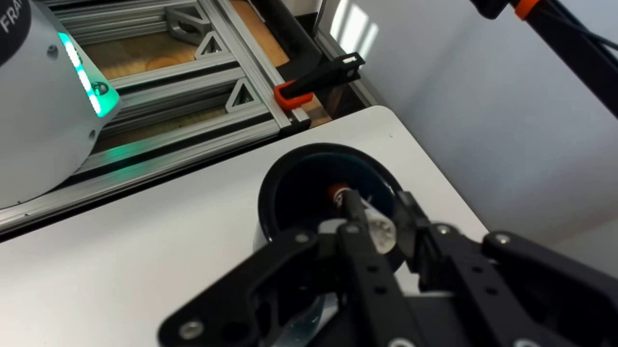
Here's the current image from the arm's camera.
Query: How much is the distance from the clamp located at (294, 96) to the pale wall located at (448, 120)?
A) 514 mm
B) 1787 mm
C) 3330 mm
D) 959 mm
Result: D
Query: Looking at this photo, what's the depth of the clamp located at (294, 96)?
A) 123 mm
B) 373 mm
C) 214 mm
Result: B
Query: Is the pale wall located at (448, 120) or is the point at (398, 153) the farther one from the camera?
A) the point at (398, 153)
B) the pale wall located at (448, 120)
Result: B
Query: What's the depth of the point at (43, 175) in this frame?
A) 1265 mm
B) 751 mm
C) 446 mm
D) 265 mm
Result: D
Query: From the camera's point of view, is the point at (448, 53) more than 2000 mm away?
A) Yes
B) No
Result: B
